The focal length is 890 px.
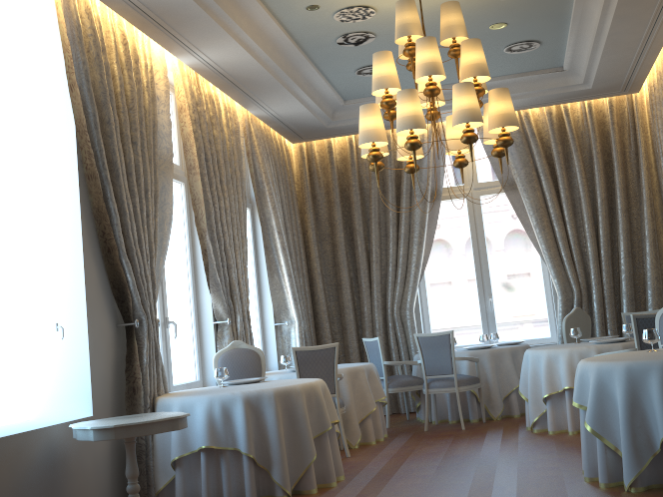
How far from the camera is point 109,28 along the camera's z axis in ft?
24.7

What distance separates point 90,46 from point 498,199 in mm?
13422

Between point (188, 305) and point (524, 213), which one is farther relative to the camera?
point (524, 213)

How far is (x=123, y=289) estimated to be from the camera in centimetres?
716

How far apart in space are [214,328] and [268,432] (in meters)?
2.87

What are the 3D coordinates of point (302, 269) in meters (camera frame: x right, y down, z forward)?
(-0.42, 0.30, 12.47)

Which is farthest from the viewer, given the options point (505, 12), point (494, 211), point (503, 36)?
point (494, 211)

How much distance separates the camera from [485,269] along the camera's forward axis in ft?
42.2

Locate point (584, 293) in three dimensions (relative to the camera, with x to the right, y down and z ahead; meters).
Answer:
(3.42, 0.61, 12.07)

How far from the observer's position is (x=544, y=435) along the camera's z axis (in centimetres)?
891

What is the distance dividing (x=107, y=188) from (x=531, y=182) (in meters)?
7.05

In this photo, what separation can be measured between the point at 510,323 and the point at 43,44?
547 inches

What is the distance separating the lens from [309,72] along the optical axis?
10.4 m

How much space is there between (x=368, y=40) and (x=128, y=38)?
9.31 feet

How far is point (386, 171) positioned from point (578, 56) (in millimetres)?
3260

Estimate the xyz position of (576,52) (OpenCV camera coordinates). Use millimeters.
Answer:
(2961, -2372, 10665)

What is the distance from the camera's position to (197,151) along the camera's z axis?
30.5 feet

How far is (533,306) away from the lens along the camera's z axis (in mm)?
18981

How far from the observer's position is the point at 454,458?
7.99 m

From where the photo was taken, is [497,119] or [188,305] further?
[188,305]

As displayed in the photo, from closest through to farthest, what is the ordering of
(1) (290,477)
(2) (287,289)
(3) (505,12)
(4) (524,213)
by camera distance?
(1) (290,477), (3) (505,12), (2) (287,289), (4) (524,213)

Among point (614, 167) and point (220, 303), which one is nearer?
point (220, 303)

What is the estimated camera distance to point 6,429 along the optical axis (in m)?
6.13
